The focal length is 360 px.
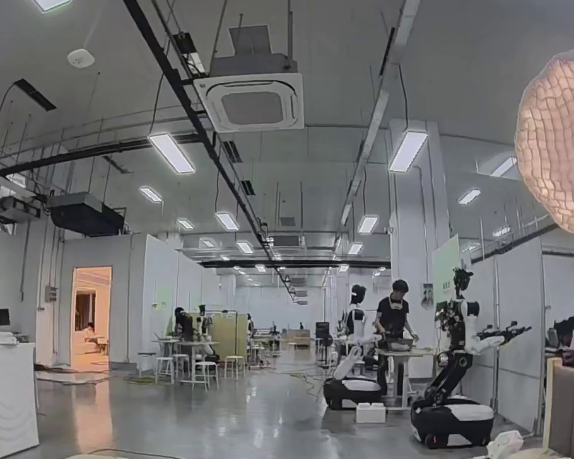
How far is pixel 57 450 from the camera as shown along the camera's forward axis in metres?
2.03

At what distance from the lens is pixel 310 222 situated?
374.79 inches

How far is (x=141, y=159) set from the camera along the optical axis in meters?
8.36

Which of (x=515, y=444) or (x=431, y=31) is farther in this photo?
(x=431, y=31)

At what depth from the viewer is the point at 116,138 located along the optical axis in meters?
7.18

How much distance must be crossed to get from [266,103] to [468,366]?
125.23 inches

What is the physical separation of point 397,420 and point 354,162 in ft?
20.79

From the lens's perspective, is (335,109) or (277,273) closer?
(335,109)

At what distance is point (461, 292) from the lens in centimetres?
288.0

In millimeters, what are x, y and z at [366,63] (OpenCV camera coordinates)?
(1252, -2816, 5564)

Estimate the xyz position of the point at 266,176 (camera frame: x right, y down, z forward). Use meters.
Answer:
(-0.537, -1.404, 9.479)

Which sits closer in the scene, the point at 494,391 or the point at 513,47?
the point at 494,391

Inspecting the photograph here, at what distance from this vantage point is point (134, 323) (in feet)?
22.73

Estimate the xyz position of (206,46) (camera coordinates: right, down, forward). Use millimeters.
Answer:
(-1241, -2950, 5221)

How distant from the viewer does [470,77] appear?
18.087 feet

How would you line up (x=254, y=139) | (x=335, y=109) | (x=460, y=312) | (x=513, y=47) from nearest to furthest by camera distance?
(x=460, y=312) < (x=513, y=47) < (x=335, y=109) < (x=254, y=139)

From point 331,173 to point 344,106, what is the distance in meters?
2.58

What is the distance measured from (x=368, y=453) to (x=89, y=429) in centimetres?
264.4

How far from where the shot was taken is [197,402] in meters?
4.28

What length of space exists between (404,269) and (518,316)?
3.56 m

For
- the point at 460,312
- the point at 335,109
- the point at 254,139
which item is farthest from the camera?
the point at 254,139

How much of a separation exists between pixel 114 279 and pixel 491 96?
8.44m

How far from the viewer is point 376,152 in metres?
7.87
